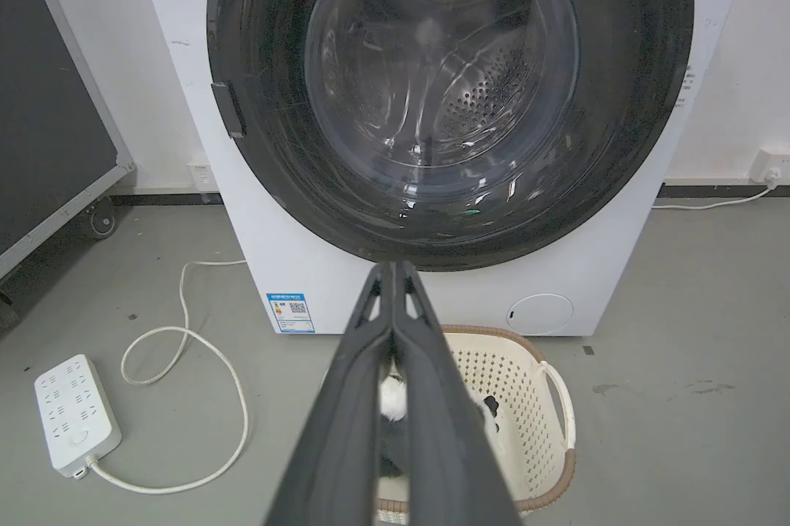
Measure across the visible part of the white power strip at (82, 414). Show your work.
Actual size ≈ 10.8 cm
Edges: (44, 430), (109, 404)
Size in the image = √((109 − 44)² + (430 − 404)²) = 70 px
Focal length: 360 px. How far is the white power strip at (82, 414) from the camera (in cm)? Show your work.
Depth = focal length × actual size / size in the image = 360 × 10.8 / 70 = 55.5 cm
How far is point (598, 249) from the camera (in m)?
0.54
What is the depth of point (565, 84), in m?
0.42
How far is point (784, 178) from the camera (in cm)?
98.5
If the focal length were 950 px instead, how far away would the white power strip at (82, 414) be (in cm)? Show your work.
Depth = focal length × actual size / size in the image = 950 × 10.8 / 70 = 146.6 cm
